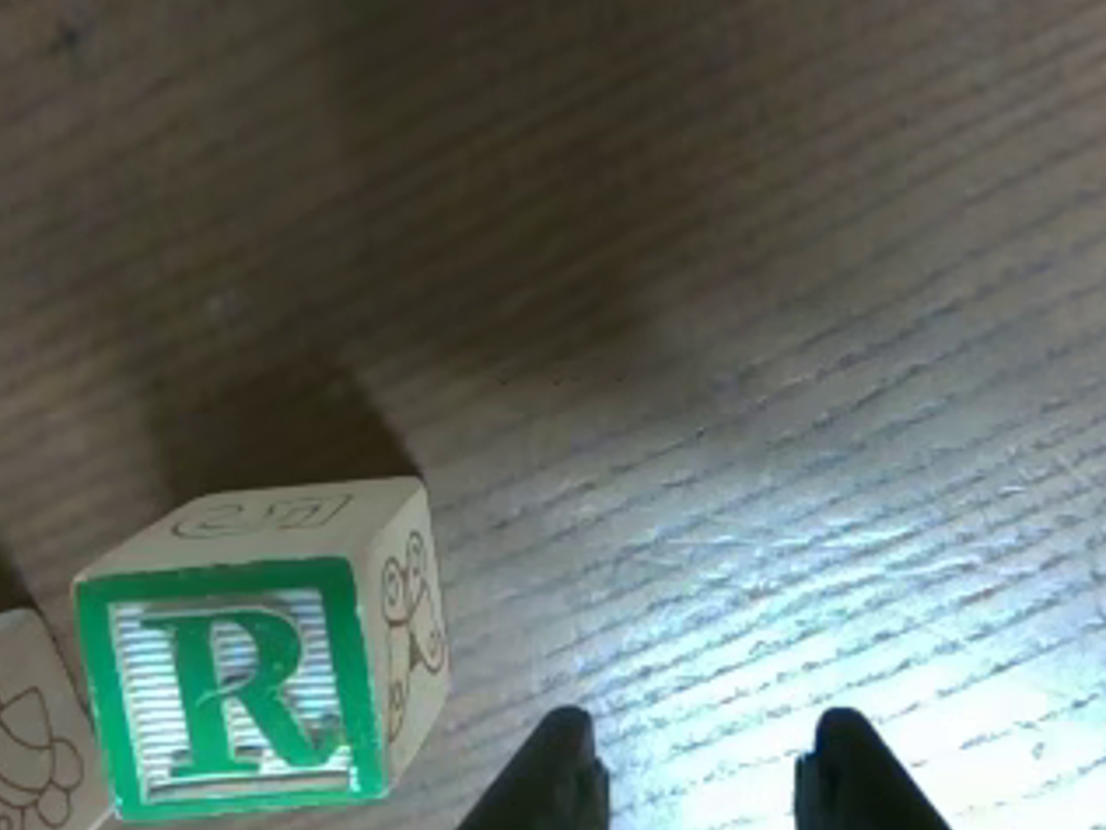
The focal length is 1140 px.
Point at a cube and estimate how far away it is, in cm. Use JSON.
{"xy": [257, 614], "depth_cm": 11.4}
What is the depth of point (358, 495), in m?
0.137
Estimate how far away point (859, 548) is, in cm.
14.6
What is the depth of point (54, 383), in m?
0.143
